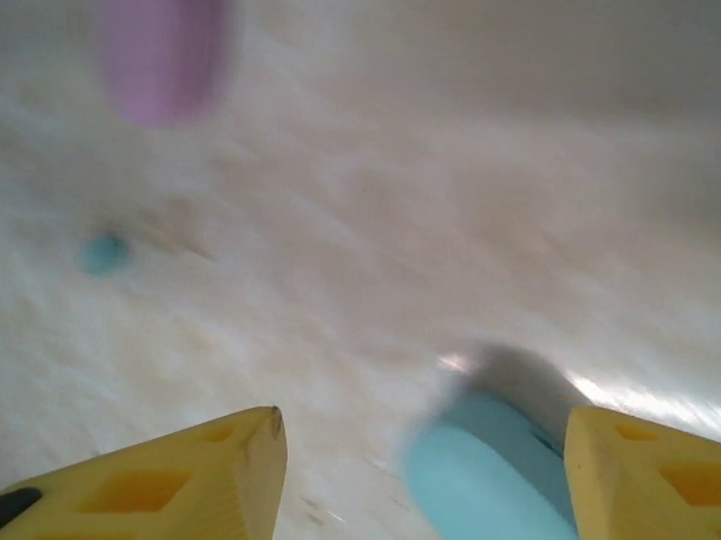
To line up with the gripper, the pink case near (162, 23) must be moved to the right in this image.
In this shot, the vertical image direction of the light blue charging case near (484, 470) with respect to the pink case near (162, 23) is down.
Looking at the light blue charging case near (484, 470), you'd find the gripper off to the left in this shot.
